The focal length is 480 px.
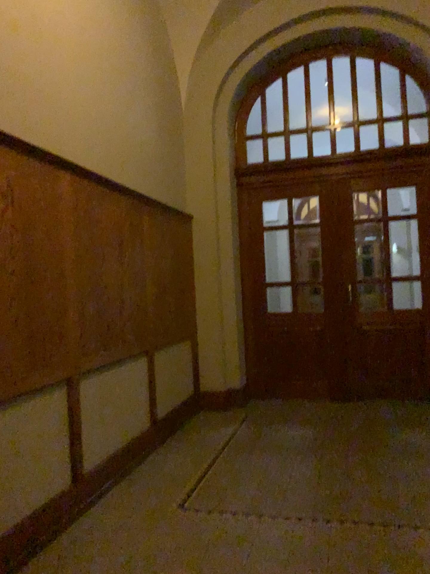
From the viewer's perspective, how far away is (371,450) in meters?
3.96

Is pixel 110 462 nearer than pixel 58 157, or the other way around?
pixel 58 157

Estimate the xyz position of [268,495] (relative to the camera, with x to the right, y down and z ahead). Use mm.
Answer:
(365, 1431, 3207)

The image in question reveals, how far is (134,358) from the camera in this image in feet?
13.1

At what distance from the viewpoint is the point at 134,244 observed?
13.3 feet

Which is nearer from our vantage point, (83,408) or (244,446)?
(83,408)

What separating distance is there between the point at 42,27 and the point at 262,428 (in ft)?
12.5

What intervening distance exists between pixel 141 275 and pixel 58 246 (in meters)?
1.24

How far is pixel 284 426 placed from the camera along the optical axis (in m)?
4.76

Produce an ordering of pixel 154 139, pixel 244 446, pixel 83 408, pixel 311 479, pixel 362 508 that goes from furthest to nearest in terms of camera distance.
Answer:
pixel 154 139 > pixel 244 446 > pixel 311 479 > pixel 83 408 > pixel 362 508

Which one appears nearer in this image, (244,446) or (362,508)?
(362,508)

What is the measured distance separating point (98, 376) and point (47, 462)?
741mm

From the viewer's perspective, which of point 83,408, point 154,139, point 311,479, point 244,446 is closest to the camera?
point 83,408

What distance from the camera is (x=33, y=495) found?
268 cm

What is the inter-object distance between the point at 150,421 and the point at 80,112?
261cm

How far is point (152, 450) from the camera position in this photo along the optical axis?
13.7ft

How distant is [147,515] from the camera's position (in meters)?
2.99

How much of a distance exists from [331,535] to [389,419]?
2423mm

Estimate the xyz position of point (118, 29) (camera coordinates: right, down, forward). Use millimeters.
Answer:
(-821, -2164, 4141)

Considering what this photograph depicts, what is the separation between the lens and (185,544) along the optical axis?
2627mm

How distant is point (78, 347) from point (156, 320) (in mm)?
1360

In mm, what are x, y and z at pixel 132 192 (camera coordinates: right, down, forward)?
(-694, -744, 4074)

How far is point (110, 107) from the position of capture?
12.6 feet
